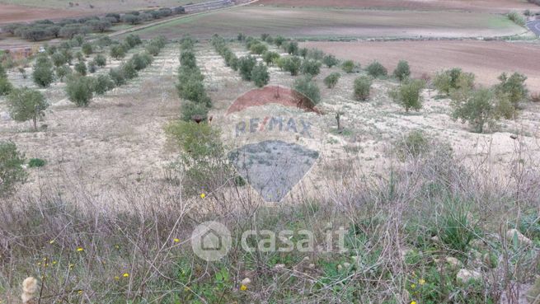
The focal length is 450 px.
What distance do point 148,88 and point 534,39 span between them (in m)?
61.9

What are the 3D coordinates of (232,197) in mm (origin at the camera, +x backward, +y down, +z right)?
(-5137, 518, -424)

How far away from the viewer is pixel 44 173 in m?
16.2

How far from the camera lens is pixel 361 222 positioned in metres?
4.98

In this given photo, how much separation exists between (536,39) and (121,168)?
71.3 m

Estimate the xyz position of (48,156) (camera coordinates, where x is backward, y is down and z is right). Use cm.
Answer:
(-1798, 20, -888)

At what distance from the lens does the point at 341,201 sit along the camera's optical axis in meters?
5.43

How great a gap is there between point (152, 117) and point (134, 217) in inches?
770

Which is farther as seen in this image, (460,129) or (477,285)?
(460,129)

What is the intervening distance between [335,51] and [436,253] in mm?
57067

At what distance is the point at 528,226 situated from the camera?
4949 mm

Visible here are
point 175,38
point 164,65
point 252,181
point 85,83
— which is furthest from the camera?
point 175,38

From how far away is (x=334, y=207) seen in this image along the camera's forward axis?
538 centimetres

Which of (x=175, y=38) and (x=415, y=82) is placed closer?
(x=415, y=82)

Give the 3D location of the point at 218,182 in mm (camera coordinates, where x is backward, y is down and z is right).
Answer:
(-5570, 378, -644)

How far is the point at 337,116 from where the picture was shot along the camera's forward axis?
20734 millimetres

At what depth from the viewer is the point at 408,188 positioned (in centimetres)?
537

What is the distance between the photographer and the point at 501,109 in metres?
23.4

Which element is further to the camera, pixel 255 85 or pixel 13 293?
pixel 255 85

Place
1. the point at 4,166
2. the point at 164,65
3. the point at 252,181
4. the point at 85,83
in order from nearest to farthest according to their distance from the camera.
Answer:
the point at 252,181, the point at 4,166, the point at 85,83, the point at 164,65

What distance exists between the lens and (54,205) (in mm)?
5832

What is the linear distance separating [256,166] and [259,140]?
12.2 feet

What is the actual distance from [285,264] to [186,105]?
62.9ft
